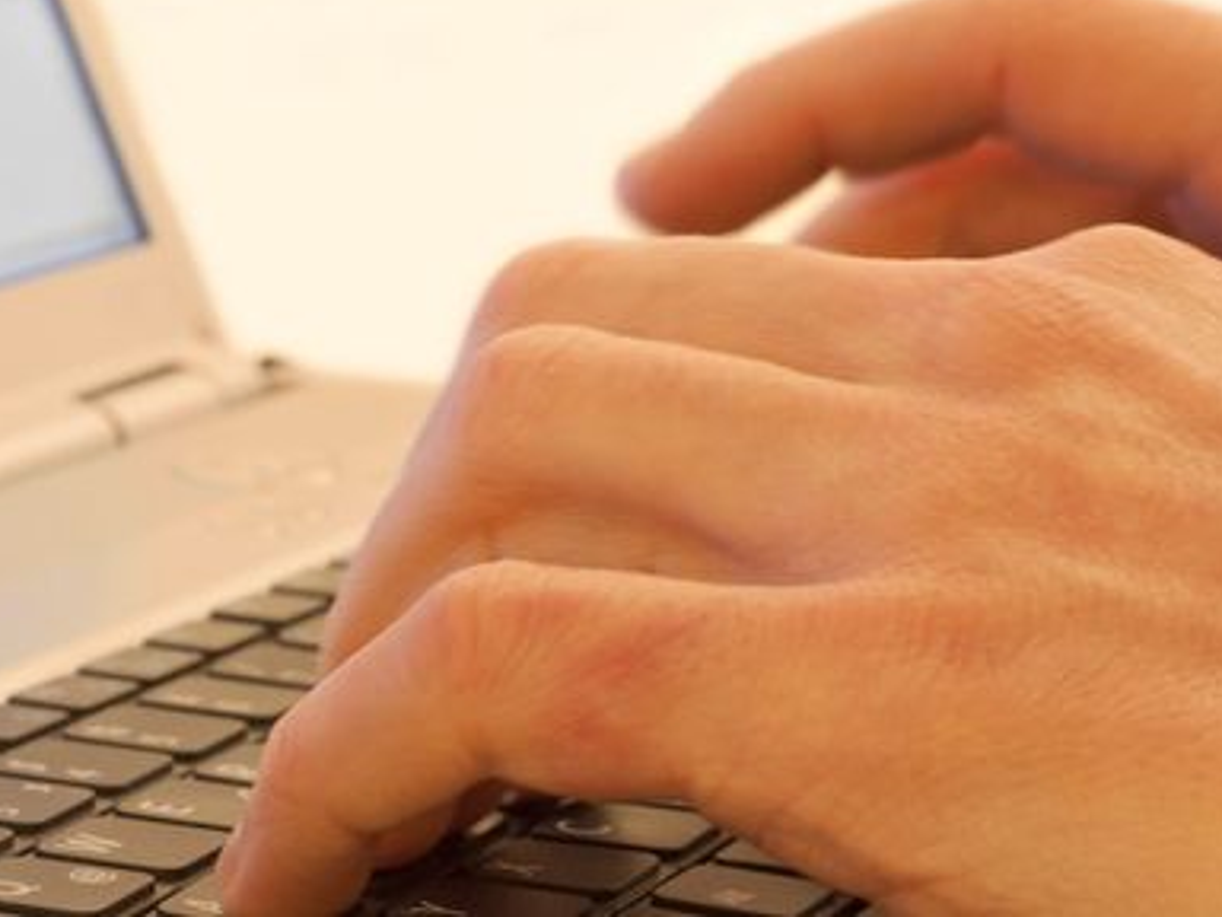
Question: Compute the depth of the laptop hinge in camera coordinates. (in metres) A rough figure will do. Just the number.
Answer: 0.49

